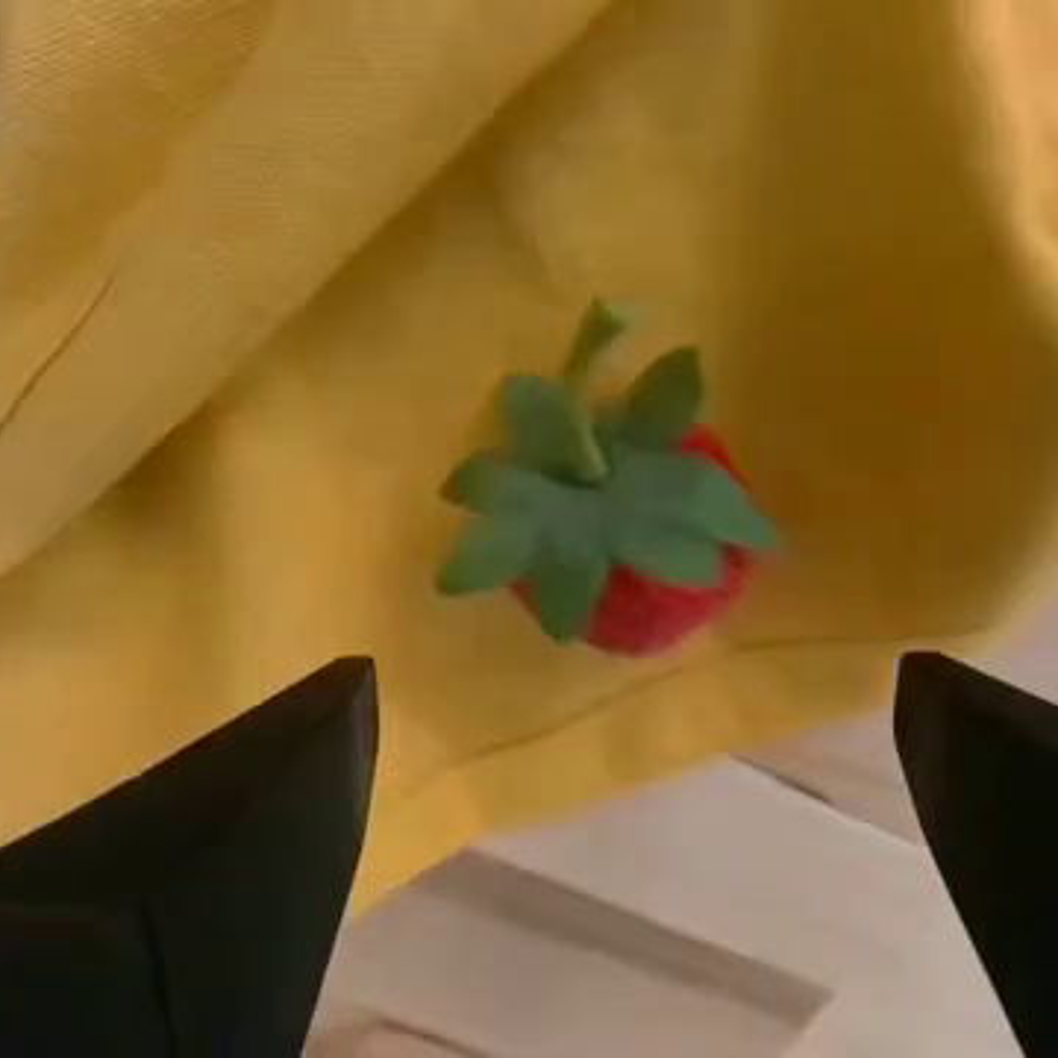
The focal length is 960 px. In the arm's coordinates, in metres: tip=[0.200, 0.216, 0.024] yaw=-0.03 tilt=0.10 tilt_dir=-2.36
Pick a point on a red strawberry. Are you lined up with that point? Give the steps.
Red strawberry: at (612, 536)
Where the gripper would land: (647, 631)
Gap right in the picture ≈ -0.004 m
Gap up in the picture ≈ 0.015 m
Picture right, in the arm's axes = (cos(yaw), sin(yaw)) = (cos(-0.03), sin(-0.03)) = (1.000, -0.030)
Picture up, in the arm's axes = (-sin(yaw), cos(yaw)) = (0.030, 1.000)
Move = gap right * picture right + gap up * picture up = -0.004 * (1.000, -0.030) + 0.015 * (0.030, 1.000) = (-0.004, 0.015) m
New position = tip + move = (0.200, 0.216) + (-0.004, 0.015) = (0.196, 0.231) m
Length of the move = sqrt((-0.004)^2 + 0.015^2) = 0.016 m
Lined up (within 0.02 m)? 0.016 < 0.02, so yes
